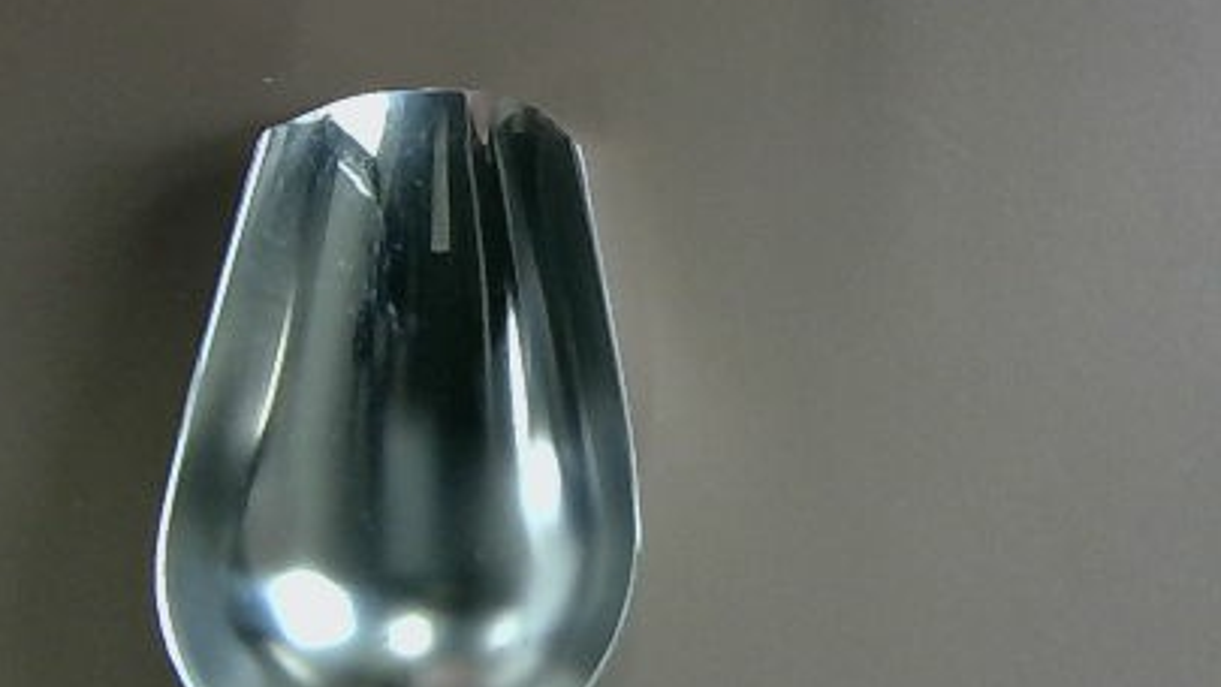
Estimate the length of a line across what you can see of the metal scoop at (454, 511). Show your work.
Actual size ≈ 9.6 cm
Edge pixels: (175, 451), (635, 550)
Size in the image = √((635 - 175)² + (550 - 451)²) = 471 px
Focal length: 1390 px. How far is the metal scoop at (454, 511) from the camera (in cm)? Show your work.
Distance = focal length × actual size / size in the image = 1390 × 9.6 / 471 = 28.3 cm
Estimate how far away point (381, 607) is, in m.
0.295
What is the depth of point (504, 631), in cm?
29.8
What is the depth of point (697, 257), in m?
0.324
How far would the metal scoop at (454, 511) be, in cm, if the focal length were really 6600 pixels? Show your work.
Distance = focal length × actual size / size in the image = 6600 × 9.6 / 471 = 134.5 cm
